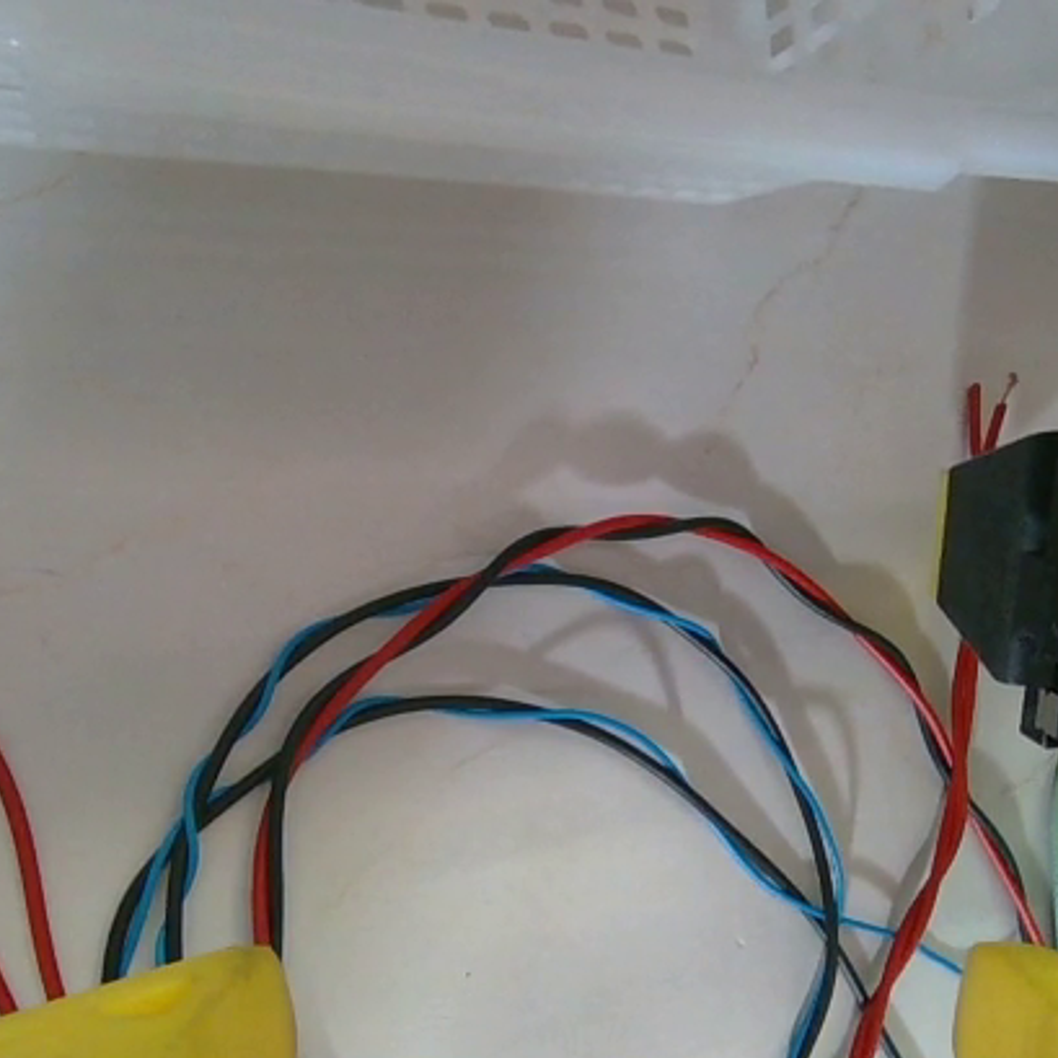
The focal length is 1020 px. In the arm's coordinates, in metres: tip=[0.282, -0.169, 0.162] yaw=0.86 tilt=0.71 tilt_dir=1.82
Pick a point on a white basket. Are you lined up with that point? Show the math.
White basket: at (704, 102)
Where the gripper would land if it went straight down: (330, 849)
Gap right in the picture ~ 0.033 m
Gap up in the picture ~ 0.119 m
Picture right, in the arm's axes = (cos(yaw), sin(yaw)) = (cos(0.86), sin(0.86)) = (0.652, 0.758)
Picture up, in the arm's axes = (-sin(yaw), cos(yaw)) = (-0.758, 0.652)
Move = gap right * picture right + gap up * picture up = 0.033 * (0.652, 0.758) + 0.119 * (-0.758, 0.652) = (-0.069, 0.103) m
Goal = tip + move = (0.282, -0.169) + (-0.069, 0.103) = (0.213, -0.066) m
Length of the move = sqrt((-0.069)**2 + 0.103**2) = 0.124 m
Lined up (within 0.02 m)? 0.124 >= 0.02, so no
